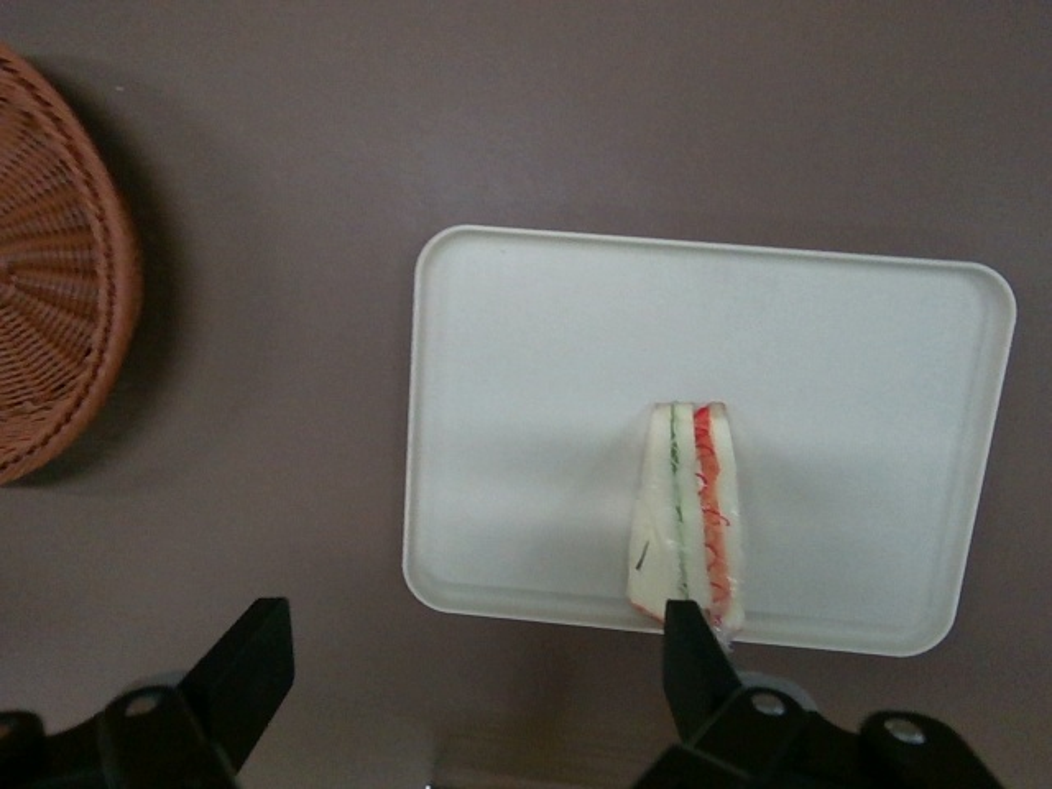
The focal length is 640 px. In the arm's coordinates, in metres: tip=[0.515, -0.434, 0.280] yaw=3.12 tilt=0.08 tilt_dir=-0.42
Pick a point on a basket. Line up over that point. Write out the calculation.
Basket: at (71, 286)
Going straight down, the gripper lands at: (539, 425)
Error right in the picture: about -0.311 m
Error up in the picture: about 0.096 m
Picture right, in the arm's axes = (cos(yaw), sin(yaw)) = (cos(3.12), sin(3.12)) = (-1.000, 0.022)
Picture up, in the arm's axes = (-sin(yaw), cos(yaw)) = (-0.022, -1.000)
Move = error right * picture right + error up * picture up = -0.311 * (-1.000, 0.022) + 0.096 * (-0.022, -1.000) = (0.309, -0.103) m
Target = tip + move = (0.515, -0.434) + (0.309, -0.103) = (0.824, -0.537) m
Length of the move = sqrt(0.309^2 + (-0.103)^2) = 0.326 m
Lined up to begin with (within 0.02 m)? 0.326 >= 0.02, so no
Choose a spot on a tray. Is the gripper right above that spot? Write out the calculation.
Tray: at (852, 365)
Going straight down, the gripper lands at: (539, 425)
Error right in the picture: about 0.204 m
Error up in the picture: about 0.040 m
Picture right, in the arm's axes = (cos(yaw), sin(yaw)) = (cos(3.12), sin(3.12)) = (-1.000, 0.022)
Picture up, in the arm's axes = (-sin(yaw), cos(yaw)) = (-0.022, -1.000)
Move = error right * picture right + error up * picture up = 0.204 * (-1.000, 0.022) + 0.040 * (-0.022, -1.000) = (-0.205, -0.036) m
Target = tip + move = (0.515, -0.434) + (-0.205, -0.036) = (0.310, -0.470) m
Length of the move = sqrt((-0.205)^2 + (-0.036)^2) = 0.208 m
Lined up (within 0.02 m)? 0.208 >= 0.02, so no
